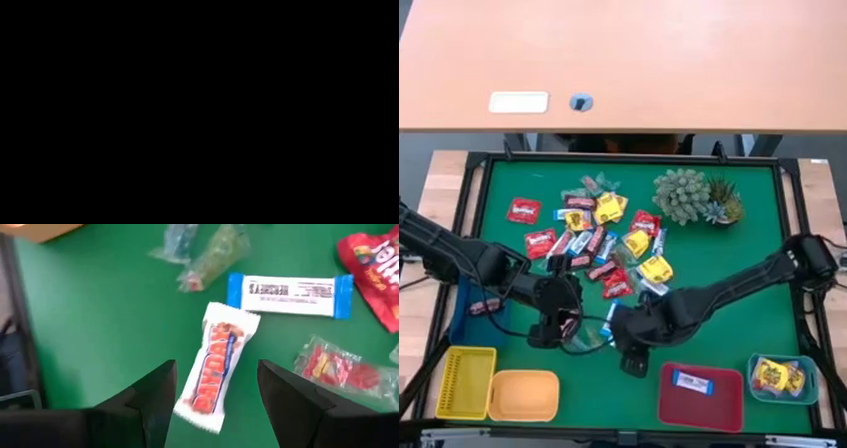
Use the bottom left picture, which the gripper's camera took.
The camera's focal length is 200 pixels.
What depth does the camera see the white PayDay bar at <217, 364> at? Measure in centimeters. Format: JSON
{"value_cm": 15.7}
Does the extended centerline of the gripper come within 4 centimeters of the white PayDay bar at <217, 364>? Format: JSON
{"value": true}
